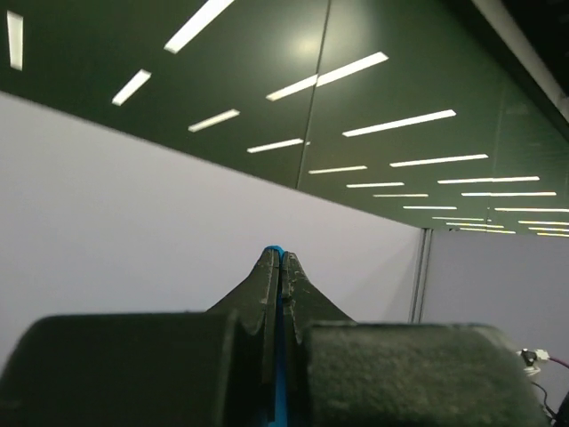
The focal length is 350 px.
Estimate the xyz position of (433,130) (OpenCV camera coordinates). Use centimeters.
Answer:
(56.7, -33.2, 132.4)

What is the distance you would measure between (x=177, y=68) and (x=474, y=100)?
128.9cm

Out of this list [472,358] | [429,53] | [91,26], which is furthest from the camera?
[429,53]

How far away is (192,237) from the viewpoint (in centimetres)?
64.9

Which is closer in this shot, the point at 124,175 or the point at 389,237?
the point at 124,175

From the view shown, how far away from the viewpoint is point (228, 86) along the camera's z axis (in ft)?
2.653

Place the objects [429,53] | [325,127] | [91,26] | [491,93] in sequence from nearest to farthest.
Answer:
[91,26] → [325,127] → [429,53] → [491,93]

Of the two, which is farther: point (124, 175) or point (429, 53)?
point (429, 53)

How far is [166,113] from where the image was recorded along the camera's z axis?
754mm

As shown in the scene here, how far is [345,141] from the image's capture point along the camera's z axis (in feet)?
3.431

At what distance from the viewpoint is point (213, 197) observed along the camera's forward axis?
675 mm

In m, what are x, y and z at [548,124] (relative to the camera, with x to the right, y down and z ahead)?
(1.567, -0.554, 2.047)

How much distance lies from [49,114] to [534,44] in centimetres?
214.5

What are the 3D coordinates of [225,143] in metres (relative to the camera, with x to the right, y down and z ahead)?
(-0.142, -0.172, 0.816)

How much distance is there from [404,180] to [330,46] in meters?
0.566

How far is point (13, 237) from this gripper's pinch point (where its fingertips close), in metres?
0.513

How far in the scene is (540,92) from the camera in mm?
1825

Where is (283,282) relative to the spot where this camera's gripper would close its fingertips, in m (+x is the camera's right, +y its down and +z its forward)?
(0.001, 0.001, -0.040)

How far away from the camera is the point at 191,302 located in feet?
2.127

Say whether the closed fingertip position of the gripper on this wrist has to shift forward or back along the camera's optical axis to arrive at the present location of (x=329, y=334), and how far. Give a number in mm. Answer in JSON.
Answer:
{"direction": "back", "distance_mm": 116}

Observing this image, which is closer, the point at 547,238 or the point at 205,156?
the point at 205,156

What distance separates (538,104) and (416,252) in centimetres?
150.1

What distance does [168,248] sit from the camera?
621mm

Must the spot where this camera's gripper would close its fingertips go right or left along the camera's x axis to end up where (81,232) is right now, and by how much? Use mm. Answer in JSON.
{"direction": "left", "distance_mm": 319}

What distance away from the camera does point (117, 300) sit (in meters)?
0.570

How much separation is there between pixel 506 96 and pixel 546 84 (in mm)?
366

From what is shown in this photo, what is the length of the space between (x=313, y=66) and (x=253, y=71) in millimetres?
188
